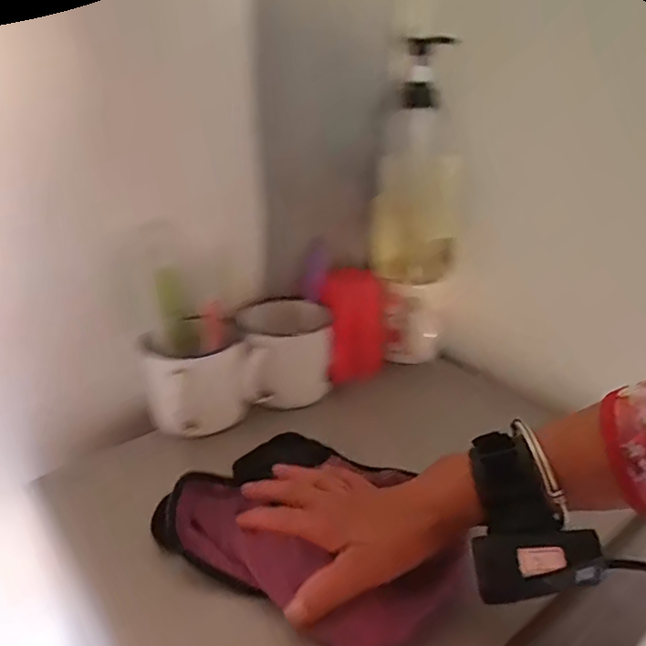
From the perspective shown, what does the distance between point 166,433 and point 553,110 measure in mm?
414

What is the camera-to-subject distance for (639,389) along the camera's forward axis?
0.33m

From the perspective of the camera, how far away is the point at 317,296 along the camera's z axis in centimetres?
59.5

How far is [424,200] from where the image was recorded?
600mm

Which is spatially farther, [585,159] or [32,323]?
[32,323]

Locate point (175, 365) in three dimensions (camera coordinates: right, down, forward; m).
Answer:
(-0.130, 0.037, 0.503)

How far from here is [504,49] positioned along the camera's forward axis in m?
0.47

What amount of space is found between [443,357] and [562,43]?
346 millimetres

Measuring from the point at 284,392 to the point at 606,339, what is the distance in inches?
11.31

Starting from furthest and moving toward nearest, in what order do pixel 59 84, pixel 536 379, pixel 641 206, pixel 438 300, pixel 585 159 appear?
pixel 438 300
pixel 536 379
pixel 59 84
pixel 585 159
pixel 641 206

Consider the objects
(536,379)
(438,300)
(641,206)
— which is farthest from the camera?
(438,300)

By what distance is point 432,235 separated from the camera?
1.990ft

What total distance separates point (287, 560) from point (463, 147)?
393 millimetres

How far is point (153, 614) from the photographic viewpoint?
0.38 meters

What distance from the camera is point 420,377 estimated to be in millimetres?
680

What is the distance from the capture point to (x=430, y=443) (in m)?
0.70

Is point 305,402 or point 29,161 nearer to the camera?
point 29,161

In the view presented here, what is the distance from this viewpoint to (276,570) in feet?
1.22

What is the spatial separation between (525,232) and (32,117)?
0.43 m

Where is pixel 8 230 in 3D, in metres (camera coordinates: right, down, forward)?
(-0.279, -0.082, 0.508)

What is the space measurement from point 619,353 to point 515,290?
0.373 feet

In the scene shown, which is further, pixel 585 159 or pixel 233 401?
pixel 233 401

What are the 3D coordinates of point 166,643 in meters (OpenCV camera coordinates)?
(-0.101, 0.207, 0.369)
